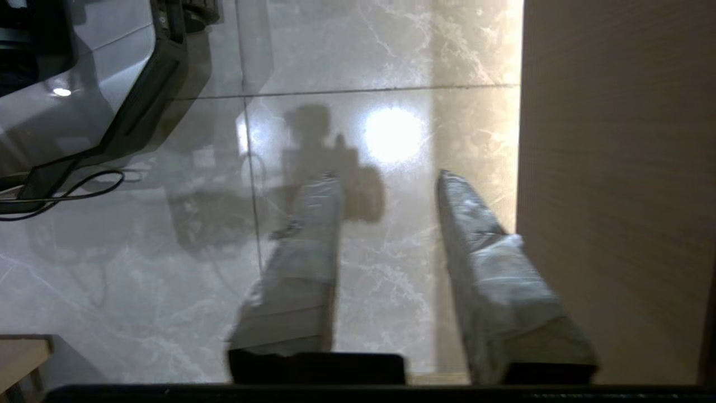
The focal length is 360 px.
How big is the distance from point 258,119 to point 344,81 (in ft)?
0.539

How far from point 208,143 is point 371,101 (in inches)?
11.75

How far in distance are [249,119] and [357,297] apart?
38.6cm

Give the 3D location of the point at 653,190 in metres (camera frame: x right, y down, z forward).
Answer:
(0.199, -0.009, 0.245)

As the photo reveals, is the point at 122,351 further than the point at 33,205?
Yes

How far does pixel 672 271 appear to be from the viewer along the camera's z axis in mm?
238

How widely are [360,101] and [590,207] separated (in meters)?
0.418

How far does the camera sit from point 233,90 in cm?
62.7

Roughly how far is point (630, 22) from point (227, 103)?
56.8 cm

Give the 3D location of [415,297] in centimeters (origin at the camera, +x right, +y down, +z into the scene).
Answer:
(10.6, 18.2, 70.3)

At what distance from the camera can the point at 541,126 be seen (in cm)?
39.2

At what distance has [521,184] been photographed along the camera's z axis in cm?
44.9

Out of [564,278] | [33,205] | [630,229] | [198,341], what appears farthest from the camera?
[198,341]

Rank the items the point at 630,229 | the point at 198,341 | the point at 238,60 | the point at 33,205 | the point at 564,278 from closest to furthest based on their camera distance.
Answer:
the point at 630,229
the point at 564,278
the point at 33,205
the point at 238,60
the point at 198,341

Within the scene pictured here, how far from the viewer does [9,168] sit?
43.2 centimetres

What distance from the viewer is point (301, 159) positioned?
0.650m

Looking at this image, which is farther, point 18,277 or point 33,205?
point 18,277

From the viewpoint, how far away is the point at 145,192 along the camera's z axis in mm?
663

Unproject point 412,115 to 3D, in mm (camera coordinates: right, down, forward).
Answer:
(90, -155, 637)

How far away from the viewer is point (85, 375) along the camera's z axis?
74.0cm

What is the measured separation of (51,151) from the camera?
1.395ft

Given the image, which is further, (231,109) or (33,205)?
(231,109)

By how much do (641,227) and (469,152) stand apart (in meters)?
0.409
